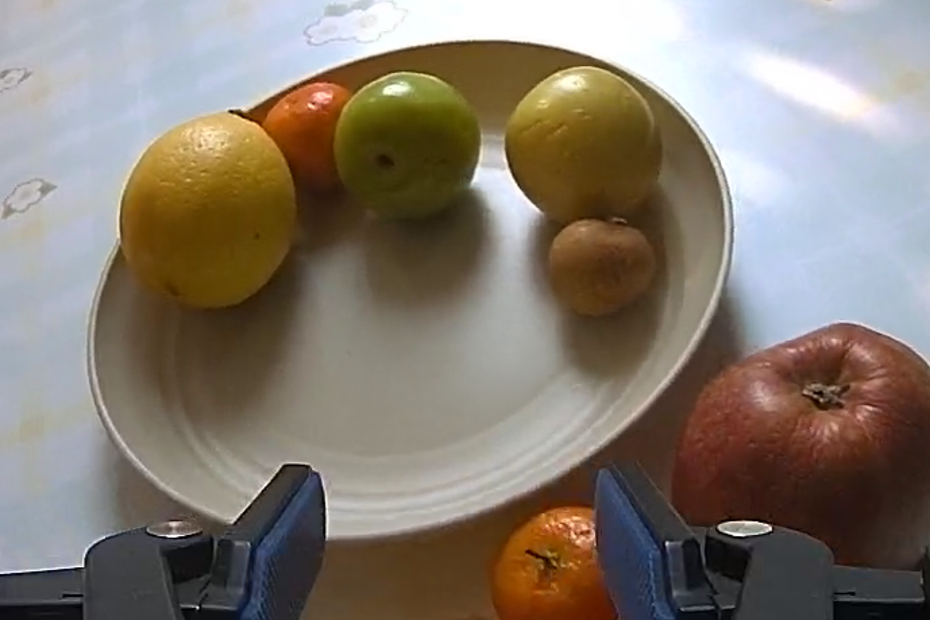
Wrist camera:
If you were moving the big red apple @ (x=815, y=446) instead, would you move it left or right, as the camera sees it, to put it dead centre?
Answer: left
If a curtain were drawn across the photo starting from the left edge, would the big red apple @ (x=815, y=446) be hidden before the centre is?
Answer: no
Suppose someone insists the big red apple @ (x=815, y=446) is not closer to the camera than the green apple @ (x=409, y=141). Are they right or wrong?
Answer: wrong
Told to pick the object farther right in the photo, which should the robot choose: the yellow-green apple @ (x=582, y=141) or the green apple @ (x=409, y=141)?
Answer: the yellow-green apple
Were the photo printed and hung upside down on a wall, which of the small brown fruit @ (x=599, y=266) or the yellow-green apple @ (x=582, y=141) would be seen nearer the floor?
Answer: the yellow-green apple
